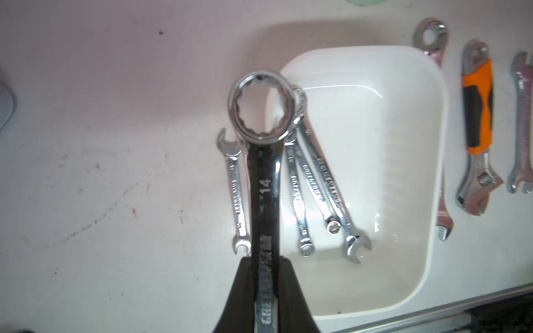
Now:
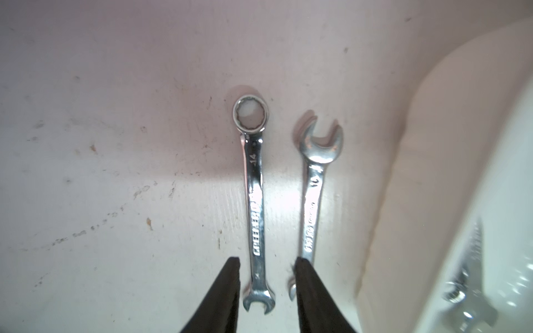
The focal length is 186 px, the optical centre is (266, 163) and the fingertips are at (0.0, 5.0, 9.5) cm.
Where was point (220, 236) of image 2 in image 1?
[181, 214]
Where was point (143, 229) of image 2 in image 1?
[130, 217]
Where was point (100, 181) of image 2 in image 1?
[101, 187]
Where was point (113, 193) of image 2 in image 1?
[110, 194]
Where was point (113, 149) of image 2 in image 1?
[110, 165]
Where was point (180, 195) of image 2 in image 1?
[153, 189]
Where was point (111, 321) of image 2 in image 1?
[108, 299]
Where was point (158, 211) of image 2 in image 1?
[139, 203]
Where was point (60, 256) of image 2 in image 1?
[72, 247]
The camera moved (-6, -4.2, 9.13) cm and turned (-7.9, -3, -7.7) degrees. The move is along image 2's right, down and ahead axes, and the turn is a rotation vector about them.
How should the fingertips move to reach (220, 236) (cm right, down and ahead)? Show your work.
Match in image 1: (181, 214)
Lens distortion: small
Corrected for the turn = (181, 214) rotated by (7.9, 3, 7.7) degrees = (190, 176)
Disparity in y = 176 - 236 = -60 px
Pixels from centre = 176 - 163 = 13 px
Depth = (focal length * move down - pixels from centre * move ahead) / disparity = (186 * (-4.2) - 13 * 9.13) / (-60) = (-781.2 - 118.69) / (-60) = -899.89 / (-60) = 15.0 cm
Right of the camera ≈ -3.7 cm
Down from the camera ≈ 5.5 cm
Offset = (right, down, depth) - fingertips = (-3.7, 5.5, 15.0) - (0.0, 5.0, 9.5) = (-3.7, 0.5, 5.5) cm
Between the fingers? no
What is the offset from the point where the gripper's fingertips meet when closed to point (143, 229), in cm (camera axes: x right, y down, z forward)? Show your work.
Match in image 1: (130, 217)
Lens distortion: small
Corrected for the turn = (130, 217) rotated by (7.9, 3, 7.7) degrees = (143, 172)
Disparity in y = 172 - 229 = -57 px
Pixels from centre = 172 - 163 = 9 px
Depth = (focal length * move down - pixels from centre * move ahead) / disparity = (186 * (-4.2) - 9 * 9.13) / (-57) = (-781.2 - 82.17) / (-57) = -863.37 / (-57) = 15.1 cm
Right of the camera ≈ -9.9 cm
Down from the camera ≈ 5.0 cm
Offset = (right, down, depth) - fingertips = (-9.9, 5.0, 15.1) - (0.0, 5.0, 9.5) = (-9.9, 0.0, 5.6) cm
Between the fingers? no
